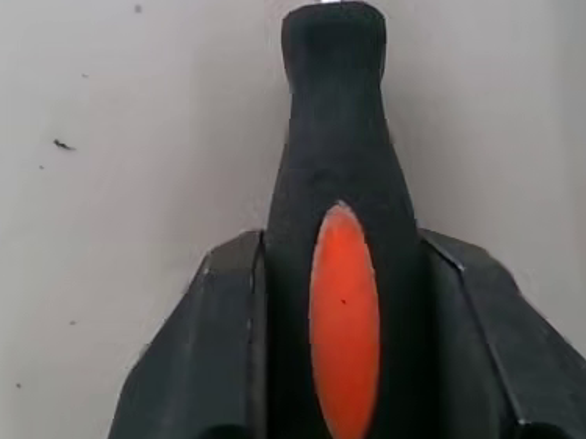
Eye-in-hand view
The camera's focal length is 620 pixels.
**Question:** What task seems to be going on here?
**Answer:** Grasping a handle-like object

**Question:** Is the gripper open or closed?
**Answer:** The jaws look closed on the object between them, without being fully shut.

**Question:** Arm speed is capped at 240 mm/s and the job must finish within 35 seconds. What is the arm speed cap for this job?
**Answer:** The arm speed is capped at 240 mm/s.

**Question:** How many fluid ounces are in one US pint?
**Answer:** 16 US fluid ounces

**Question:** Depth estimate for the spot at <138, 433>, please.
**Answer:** 0.060 m

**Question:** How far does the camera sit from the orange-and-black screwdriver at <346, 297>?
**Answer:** 0.076 m

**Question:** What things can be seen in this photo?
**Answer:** Black handle-like object with orange inset, dark gripper jaws, pale speckled surface

